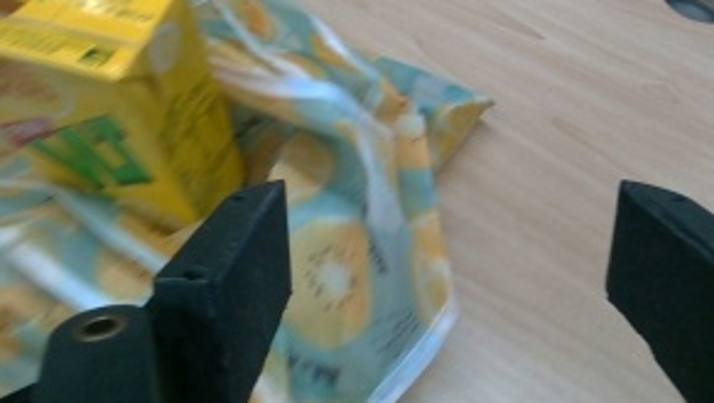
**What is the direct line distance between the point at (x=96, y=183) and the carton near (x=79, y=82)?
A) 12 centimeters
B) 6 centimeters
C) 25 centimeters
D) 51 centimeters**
B

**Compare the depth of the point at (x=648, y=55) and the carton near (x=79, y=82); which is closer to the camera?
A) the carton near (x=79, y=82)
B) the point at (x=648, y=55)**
A

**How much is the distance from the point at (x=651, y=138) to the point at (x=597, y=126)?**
3 centimeters.

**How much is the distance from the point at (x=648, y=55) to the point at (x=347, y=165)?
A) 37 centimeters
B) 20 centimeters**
B

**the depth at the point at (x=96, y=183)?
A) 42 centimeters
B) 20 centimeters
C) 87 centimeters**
B

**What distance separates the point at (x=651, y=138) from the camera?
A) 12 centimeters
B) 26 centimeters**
B

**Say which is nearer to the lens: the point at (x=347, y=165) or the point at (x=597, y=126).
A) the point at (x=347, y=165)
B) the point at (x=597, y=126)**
A

